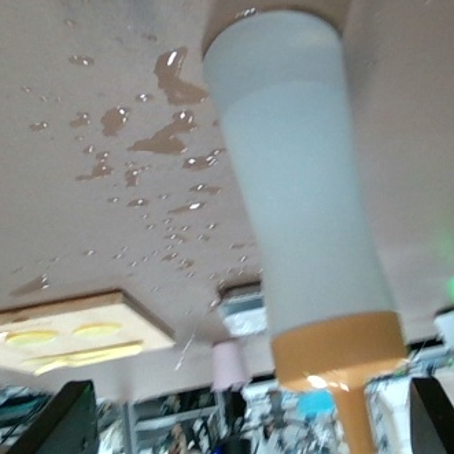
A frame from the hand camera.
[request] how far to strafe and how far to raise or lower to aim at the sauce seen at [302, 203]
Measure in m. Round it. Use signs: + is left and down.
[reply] -0.02, -0.05
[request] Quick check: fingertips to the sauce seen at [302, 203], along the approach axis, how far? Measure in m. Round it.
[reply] 0.05
